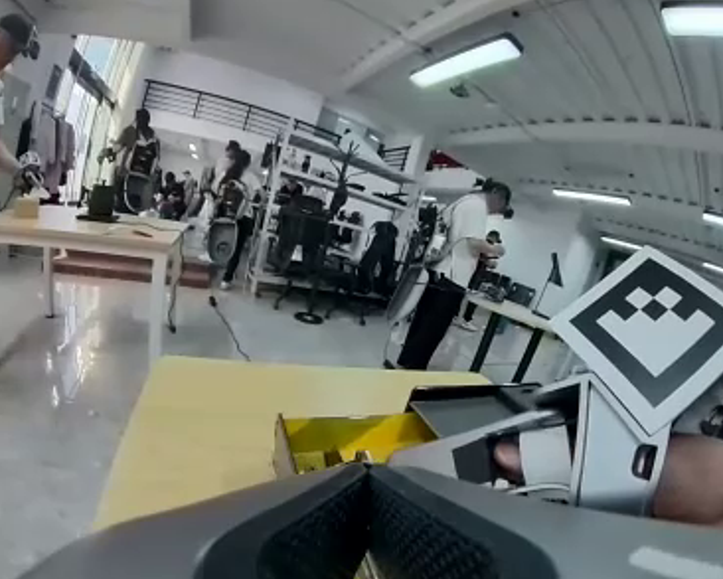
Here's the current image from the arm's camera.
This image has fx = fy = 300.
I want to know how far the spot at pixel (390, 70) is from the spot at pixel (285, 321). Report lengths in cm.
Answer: 511.9 cm
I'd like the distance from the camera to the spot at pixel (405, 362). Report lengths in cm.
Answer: 368.7 cm
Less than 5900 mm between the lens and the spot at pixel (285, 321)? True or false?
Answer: True
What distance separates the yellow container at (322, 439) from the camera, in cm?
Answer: 45.8 cm
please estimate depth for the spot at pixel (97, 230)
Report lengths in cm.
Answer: 173.0 cm
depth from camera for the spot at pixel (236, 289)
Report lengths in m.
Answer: 5.395 m
